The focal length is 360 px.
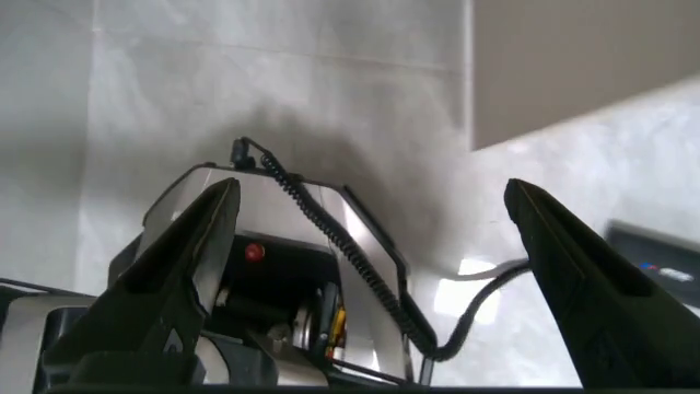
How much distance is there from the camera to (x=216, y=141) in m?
0.818

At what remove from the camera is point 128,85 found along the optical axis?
2.783ft

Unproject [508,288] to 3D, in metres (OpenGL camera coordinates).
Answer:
(0.313, -0.183, -0.704)

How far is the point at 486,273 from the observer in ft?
2.365

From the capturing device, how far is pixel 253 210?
52.8cm

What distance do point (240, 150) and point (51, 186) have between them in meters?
0.586

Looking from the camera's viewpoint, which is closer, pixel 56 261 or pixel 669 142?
pixel 669 142

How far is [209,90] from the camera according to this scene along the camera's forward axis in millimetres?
811

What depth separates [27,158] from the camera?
2.518ft

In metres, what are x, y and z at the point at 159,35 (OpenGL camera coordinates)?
(-0.440, 0.370, -0.821)

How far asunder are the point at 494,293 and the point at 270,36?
27.96 inches

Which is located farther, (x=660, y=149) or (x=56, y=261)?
(x=56, y=261)

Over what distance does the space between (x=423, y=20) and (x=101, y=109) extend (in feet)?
2.571

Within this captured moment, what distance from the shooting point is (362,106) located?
74.3cm

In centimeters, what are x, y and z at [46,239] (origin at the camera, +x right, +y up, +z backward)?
(-72.4, -10.4, -84.6)

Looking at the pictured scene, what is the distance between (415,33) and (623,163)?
1.511 feet

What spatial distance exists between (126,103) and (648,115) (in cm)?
109.6

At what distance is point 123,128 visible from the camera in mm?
861

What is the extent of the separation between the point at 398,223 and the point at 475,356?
1.013 feet

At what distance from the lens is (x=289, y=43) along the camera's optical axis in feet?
2.506
